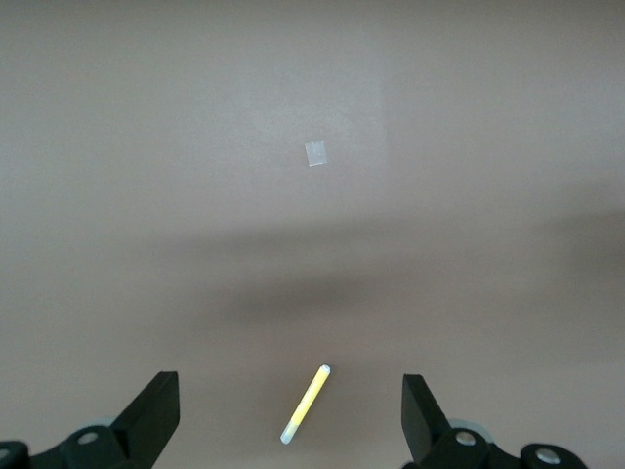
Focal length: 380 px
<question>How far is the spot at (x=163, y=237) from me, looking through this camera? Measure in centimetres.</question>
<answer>50 cm</answer>
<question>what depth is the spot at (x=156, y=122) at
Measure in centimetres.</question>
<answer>47 cm</answer>
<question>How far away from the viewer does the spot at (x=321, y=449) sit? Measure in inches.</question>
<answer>22 in</answer>
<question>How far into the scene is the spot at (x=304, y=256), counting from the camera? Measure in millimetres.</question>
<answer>510 mm</answer>
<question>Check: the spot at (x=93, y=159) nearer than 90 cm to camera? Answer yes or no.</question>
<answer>yes</answer>
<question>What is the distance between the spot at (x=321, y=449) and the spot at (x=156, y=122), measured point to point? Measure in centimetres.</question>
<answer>52 cm</answer>
